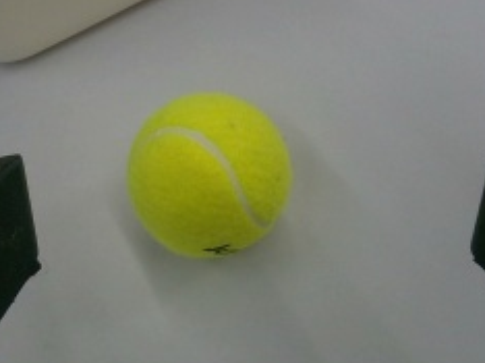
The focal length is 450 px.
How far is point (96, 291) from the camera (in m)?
0.200
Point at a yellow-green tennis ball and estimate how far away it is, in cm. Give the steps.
Position in the image: (208, 169)
Opposite edges: (129, 175), (291, 175)
Apparent size = 291 − 129 = 162 px
Real size ≈ 6.1 cm
Distance from the camera = focal length × real size ÷ apparent size = 450 × 6.1 ÷ 162 = 16.9 cm
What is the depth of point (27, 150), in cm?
24.1
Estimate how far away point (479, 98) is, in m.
0.235
